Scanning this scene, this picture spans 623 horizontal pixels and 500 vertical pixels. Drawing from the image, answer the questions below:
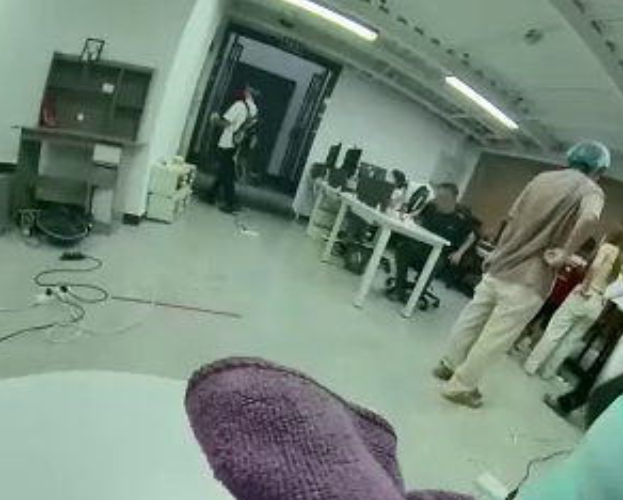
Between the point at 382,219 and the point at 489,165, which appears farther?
the point at 489,165

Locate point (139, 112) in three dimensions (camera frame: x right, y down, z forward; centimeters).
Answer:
(-141.1, -117.4, 265.8)

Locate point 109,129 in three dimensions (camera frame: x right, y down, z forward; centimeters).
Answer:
(-166.4, -105.7, 263.3)

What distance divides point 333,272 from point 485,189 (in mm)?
3572

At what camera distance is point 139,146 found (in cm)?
274.8

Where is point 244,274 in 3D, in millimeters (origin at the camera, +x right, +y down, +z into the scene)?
(-528, 181, 2588)

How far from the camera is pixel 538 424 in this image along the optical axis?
5.315 ft

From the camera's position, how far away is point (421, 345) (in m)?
2.316

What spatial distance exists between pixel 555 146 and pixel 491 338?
4.543m

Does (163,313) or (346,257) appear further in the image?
(346,257)

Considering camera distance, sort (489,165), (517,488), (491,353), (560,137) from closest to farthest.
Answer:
(517,488) → (491,353) → (560,137) → (489,165)

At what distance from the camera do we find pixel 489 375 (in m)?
2.142

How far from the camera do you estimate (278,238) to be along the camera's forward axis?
4016mm

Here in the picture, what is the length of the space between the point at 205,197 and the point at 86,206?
7.277 feet

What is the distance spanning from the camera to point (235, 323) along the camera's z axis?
184.0 cm

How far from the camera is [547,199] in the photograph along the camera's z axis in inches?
55.11

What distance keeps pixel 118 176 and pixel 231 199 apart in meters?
2.022

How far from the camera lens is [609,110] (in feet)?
8.879

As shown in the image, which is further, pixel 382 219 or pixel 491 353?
pixel 382 219

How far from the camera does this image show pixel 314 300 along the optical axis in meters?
2.522

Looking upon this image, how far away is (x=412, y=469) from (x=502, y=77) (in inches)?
177.47

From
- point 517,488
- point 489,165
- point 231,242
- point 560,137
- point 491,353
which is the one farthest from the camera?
point 489,165

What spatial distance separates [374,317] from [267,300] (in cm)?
88.7
